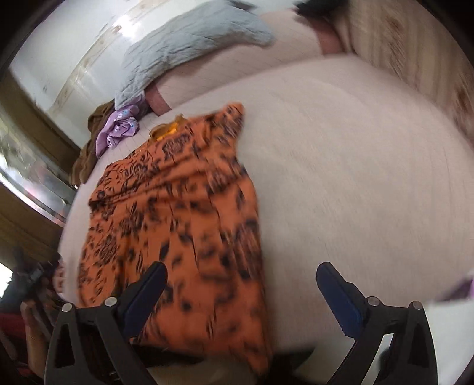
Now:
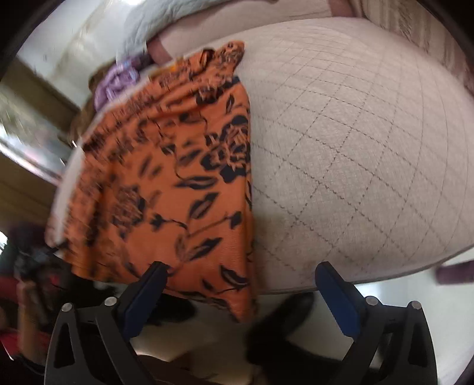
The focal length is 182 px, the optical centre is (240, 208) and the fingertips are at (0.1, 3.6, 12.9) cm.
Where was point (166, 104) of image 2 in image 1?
[175, 186]
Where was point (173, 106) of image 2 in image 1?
[184, 191]
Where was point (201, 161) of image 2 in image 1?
[218, 257]
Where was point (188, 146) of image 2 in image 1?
[205, 239]
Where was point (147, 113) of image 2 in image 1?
[157, 191]
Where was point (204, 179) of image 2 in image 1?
[223, 274]
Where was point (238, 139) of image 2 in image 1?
[250, 242]
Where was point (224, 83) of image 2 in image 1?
[231, 174]
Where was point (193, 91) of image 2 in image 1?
[200, 171]
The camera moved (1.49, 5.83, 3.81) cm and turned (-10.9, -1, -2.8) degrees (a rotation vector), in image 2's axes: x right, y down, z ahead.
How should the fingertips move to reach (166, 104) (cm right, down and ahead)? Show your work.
Same point in image 1: (175, 186)
Lens distortion: too large to triangulate
Depth by eye ~ 21.8 cm
Right of the camera ~ -10.8 cm
Down from the camera ~ -15.1 cm
Offset = (right, down, depth) - fingertips = (-10.8, -15.1, 21.8) - (0.1, 3.6, 12.9) = (-10.9, -18.7, 8.9) cm
Would the fingertips close on that exact spot? no
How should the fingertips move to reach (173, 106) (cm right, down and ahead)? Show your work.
Same point in image 1: (184, 191)
Lens distortion: too large to triangulate
Depth by eye ~ 21.0 cm
Right of the camera ~ -9.2 cm
Down from the camera ~ -14.0 cm
Offset = (right, down, depth) - fingertips = (-9.2, -14.0, 21.0) - (0.1, 3.6, 12.9) = (-9.3, -17.6, 8.1) cm
Would the fingertips close on that exact spot? no
